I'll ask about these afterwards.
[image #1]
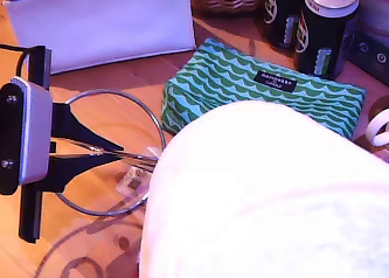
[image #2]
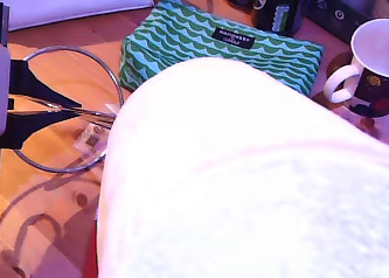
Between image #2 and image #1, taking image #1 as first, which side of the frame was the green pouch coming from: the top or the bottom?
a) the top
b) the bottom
b
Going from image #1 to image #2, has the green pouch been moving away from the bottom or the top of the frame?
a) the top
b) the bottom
b
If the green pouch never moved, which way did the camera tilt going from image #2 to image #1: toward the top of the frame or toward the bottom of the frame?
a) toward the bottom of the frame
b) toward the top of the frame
b
